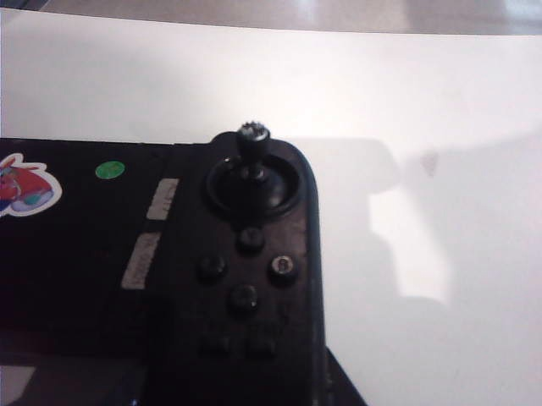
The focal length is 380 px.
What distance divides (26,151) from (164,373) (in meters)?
0.106

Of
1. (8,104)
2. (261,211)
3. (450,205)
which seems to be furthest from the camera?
(8,104)

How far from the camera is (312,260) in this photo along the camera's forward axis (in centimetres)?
10.2

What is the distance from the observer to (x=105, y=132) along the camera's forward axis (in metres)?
0.191

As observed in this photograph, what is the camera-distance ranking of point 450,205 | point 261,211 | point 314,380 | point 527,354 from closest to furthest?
point 314,380
point 261,211
point 527,354
point 450,205

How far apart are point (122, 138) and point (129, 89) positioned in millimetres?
38

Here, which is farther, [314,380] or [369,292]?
[369,292]

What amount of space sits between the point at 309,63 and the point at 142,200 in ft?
0.472

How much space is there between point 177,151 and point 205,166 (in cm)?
2.4

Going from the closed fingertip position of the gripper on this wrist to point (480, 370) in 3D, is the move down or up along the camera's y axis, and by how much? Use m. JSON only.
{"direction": "down", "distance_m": 0.019}

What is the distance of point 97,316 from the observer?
104 millimetres

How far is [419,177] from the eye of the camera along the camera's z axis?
178 mm

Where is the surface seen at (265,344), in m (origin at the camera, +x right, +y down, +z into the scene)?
(-0.002, 0.032, 0.086)

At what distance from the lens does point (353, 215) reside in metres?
0.165

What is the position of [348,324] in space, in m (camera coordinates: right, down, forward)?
(0.026, 0.043, 0.136)

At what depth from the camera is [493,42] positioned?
245 mm

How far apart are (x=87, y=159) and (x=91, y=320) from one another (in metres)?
0.065

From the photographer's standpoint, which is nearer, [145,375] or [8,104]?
[145,375]

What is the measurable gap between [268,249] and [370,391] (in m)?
0.061

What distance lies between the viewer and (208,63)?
22.7 centimetres

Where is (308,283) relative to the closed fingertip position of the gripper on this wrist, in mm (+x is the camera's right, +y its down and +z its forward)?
(17, -17, 1)

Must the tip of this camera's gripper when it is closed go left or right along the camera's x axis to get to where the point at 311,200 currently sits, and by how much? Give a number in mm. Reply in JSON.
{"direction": "right", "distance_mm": 20}

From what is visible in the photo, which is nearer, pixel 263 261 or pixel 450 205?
pixel 263 261

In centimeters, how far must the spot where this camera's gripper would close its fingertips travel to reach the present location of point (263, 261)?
2.3

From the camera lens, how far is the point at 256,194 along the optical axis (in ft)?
0.374

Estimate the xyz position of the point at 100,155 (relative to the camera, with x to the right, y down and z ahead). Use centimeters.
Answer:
(-6.6, -1.7, 14.4)

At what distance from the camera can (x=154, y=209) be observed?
0.127 metres
